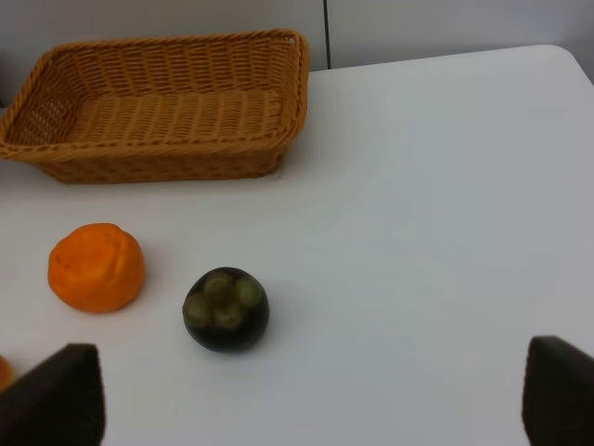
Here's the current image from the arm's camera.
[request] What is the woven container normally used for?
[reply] It is normally used for holding or carrying things such as fruit or bread.
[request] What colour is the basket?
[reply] Brown
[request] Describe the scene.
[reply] An empty brown woven basket sits at the back left of a white surface. In front of it are a round orange fruit and a dark round fruit with green lobes on top, with part of another orange object at the left edge. Dark blurry shapes, likely the gripper, show in the lower corners.
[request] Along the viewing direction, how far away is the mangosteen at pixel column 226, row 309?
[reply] around 38.6 centimeters
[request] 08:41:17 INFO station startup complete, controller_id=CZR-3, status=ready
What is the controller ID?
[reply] CZR-3
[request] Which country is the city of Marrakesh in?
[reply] Morocco
